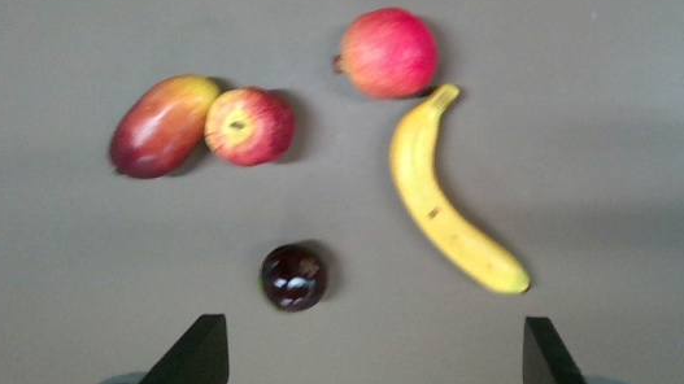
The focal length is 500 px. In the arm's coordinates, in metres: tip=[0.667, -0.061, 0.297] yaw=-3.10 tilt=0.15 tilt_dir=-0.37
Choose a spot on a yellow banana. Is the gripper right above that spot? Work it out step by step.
Yellow banana: at (441, 206)
Spot straight below the gripper: (438, 216)
Offset right in the picture ≈ 0.003 m
Offset up in the picture ≈ 0.008 m
Picture right, in the arm's axes = (cos(yaw), sin(yaw)) = (cos(-3.10), sin(-3.10)) = (-0.999, -0.042)
Picture up, in the arm's axes = (-sin(yaw), cos(yaw)) = (0.042, -0.999)
Move = offset right × picture right + offset up × picture up = 0.003 × (-0.999, -0.042) + 0.008 × (0.042, -0.999) = (-0.003, -0.008) m
Target = tip + move = (0.667, -0.061) + (-0.003, -0.008) = (0.664, -0.069) m
Length of the move = √((-0.003)² + (-0.008)²) = 0.009 m
Lined up (within 0.02 m)? 0.009 < 0.02, so yes
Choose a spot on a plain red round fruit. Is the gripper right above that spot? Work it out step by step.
Plain red round fruit: at (387, 51)
Spot straight below the gripper: (438, 216)
Offset right in the picture ≈ -0.034 m
Offset up in the picture ≈ 0.134 m
Picture right, in the arm's axes = (cos(yaw), sin(yaw)) = (cos(-3.10), sin(-3.10)) = (-0.999, -0.042)
Picture up, in the arm's axes = (-sin(yaw), cos(yaw)) = (0.042, -0.999)
Move = offset right × picture right + offset up × picture up = -0.034 × (-0.999, -0.042) + 0.134 × (0.042, -0.999) = (0.040, -0.132) m
Target = tip + move = (0.667, -0.061) + (0.040, -0.132) = (0.707, -0.193) m
Length of the move = √(0.040² + (-0.132)²) = 0.138 m
Lined up (within 0.02 m)? 0.138 ≥ 0.02, so no
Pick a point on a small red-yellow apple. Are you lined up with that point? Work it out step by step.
Small red-yellow apple: at (248, 125)
Spot straight below the gripper: (438, 216)
Offset right in the picture ≈ -0.153 m
Offset up in the picture ≈ 0.079 m
Picture right, in the arm's axes = (cos(yaw), sin(yaw)) = (cos(-3.10), sin(-3.10)) = (-0.999, -0.042)
Picture up, in the arm's axes = (-sin(yaw), cos(yaw)) = (0.042, -0.999)
Move = offset right × picture right + offset up × picture up = -0.153 × (-0.999, -0.042) + 0.079 × (0.042, -0.999) = (0.156, -0.072) m
Target = tip + move = (0.667, -0.061) + (0.156, -0.072) = (0.823, -0.133) m
Length of the move = √(0.156² + (-0.072)²) = 0.172 m
Lined up (within 0.02 m)? 0.172 ≥ 0.02, so no
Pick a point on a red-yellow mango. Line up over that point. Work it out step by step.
Red-yellow mango: at (164, 125)
Spot straight below the gripper: (438, 216)
Offset right in the picture ≈ -0.237 m
Offset up in the picture ≈ 0.082 m
Picture right, in the arm's axes = (cos(yaw), sin(yaw)) = (cos(-3.10), sin(-3.10)) = (-0.999, -0.042)
Picture up, in the arm's axes = (-sin(yaw), cos(yaw)) = (0.042, -0.999)
Move = offset right × picture right + offset up × picture up = -0.237 × (-0.999, -0.042) + 0.082 × (0.042, -0.999) = (0.240, -0.072) m
Target = tip + move = (0.667, -0.061) + (0.240, -0.072) = (0.907, -0.133) m
Length of the move = √(0.240² + (-0.072)²) = 0.251 m
Lined up before moving (within 0.02 m)? 0.251 ≥ 0.02, so no
